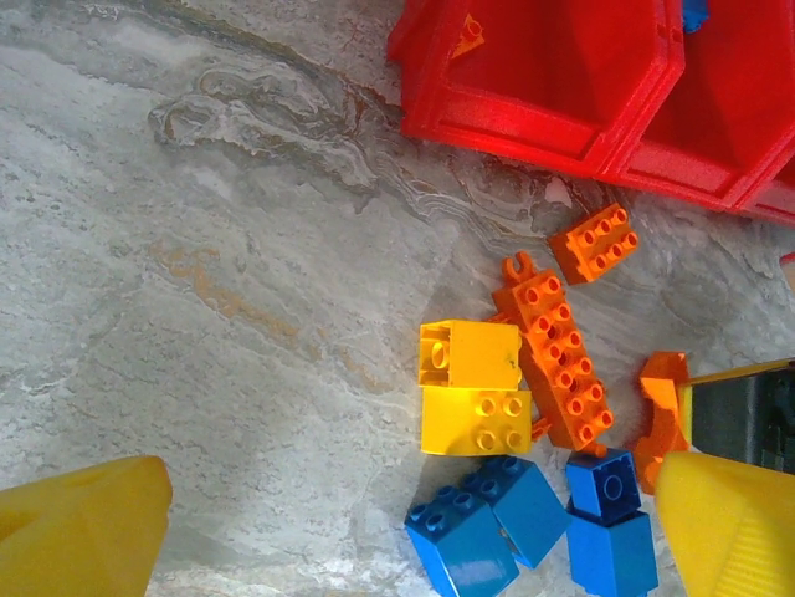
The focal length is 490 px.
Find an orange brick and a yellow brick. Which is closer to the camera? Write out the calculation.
Orange brick: pixel (603, 241), depth ~ 28.8 cm
Yellow brick: pixel (473, 355), depth ~ 22.6 cm
Comparison: 22.6 < 28.8
Closer: yellow brick
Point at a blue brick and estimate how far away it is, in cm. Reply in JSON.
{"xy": [531, 515], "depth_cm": 22.8}
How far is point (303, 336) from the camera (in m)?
0.225
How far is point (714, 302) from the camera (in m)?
0.356
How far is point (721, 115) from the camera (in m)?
0.325
